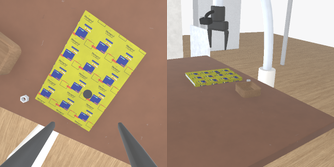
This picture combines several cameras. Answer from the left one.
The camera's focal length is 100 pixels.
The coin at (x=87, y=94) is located 0.114 m from the end effector's fingertips.
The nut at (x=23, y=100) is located 0.210 m from the end effector's fingertips.
